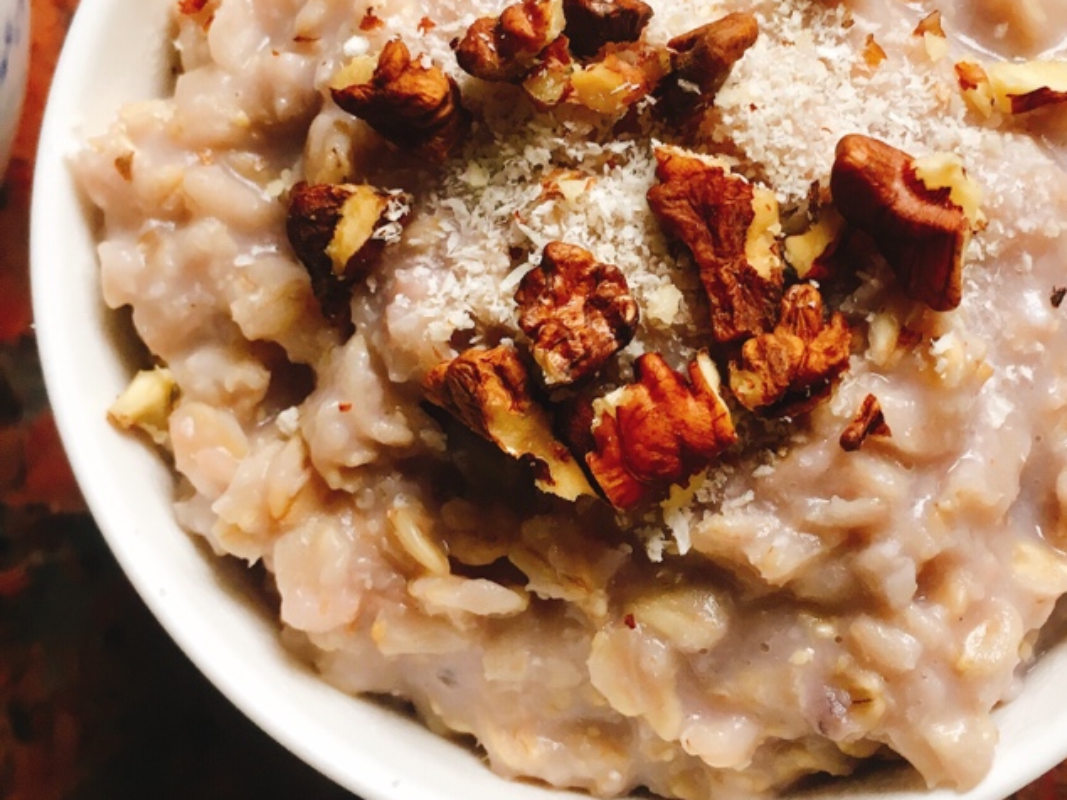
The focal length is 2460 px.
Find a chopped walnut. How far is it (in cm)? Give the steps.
Location: (722, 236)
Endpoints: (674, 145), (766, 329)
Span in pixels = √((766 - 674)² + (329 - 145)²) = 206 px
Physical span ≈ 2.0 cm
Distance = focal length × physical span / span in pixels = 2460 × 2.0 / 206 = 23.9 cm
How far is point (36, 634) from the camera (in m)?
0.289
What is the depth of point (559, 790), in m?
0.250
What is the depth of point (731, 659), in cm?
24.4
